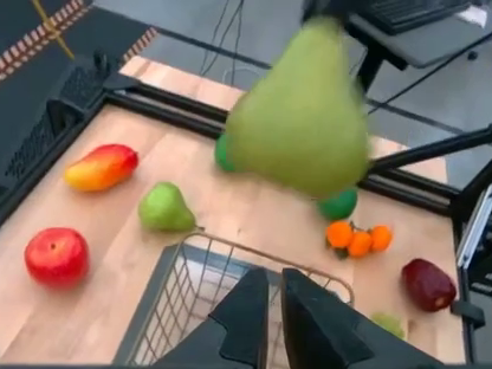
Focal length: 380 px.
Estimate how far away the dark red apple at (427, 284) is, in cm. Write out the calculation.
Physical span ≈ 6.5 cm
Opposite edges: (412, 300), (442, 270)
Span in pixels = √((442 − 412)² + (300 − 270)²) = 42 px
Depth = focal length × physical span ÷ span in pixels = 380 × 6.5 ÷ 42 = 58.8 cm
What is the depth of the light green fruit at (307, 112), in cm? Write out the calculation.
Physical span ≈ 6.5 cm
Opposite edges: (265, 76), (367, 164)
Span in pixels = √((367 − 265)² + (164 − 76)²) = 135 px
Depth = focal length × physical span ÷ span in pixels = 380 × 6.5 ÷ 135 = 18.3 cm
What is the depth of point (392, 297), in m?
0.61
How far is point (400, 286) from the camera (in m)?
0.63
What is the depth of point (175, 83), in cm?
83.0
